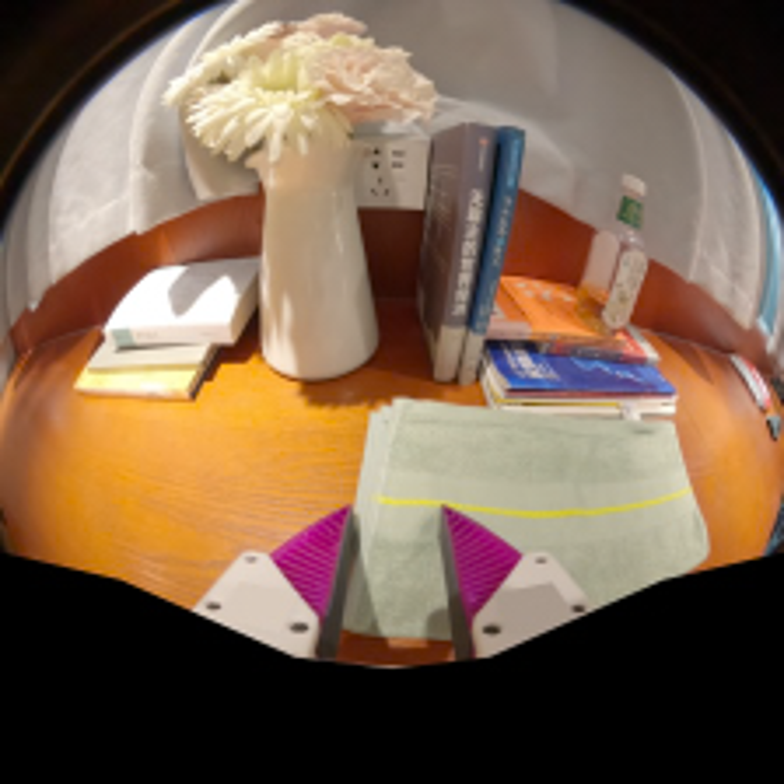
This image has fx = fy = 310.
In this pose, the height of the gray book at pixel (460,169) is 227 millimetres.
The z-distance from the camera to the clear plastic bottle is 257 millimetres.
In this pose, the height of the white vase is 204 millimetres.
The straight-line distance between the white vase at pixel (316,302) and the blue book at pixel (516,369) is 196 millimetres.
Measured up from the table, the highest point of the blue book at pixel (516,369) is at 26 millimetres.
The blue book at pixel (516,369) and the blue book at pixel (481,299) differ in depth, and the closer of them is the blue book at pixel (481,299).
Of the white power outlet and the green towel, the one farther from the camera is the white power outlet.
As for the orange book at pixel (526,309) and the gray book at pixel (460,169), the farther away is the orange book.
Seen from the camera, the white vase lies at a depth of 250 millimetres.
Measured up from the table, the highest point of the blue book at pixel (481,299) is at 227 millimetres.
